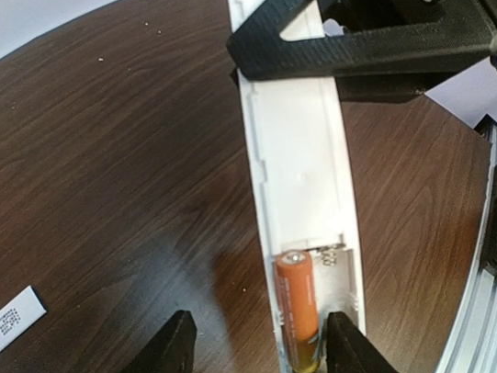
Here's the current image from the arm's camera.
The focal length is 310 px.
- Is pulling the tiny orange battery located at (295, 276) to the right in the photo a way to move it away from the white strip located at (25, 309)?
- Yes.
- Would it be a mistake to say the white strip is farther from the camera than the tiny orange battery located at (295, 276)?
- No.
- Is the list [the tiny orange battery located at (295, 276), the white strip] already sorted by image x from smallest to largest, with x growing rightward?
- No.
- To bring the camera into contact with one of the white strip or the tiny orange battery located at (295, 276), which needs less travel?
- The tiny orange battery.
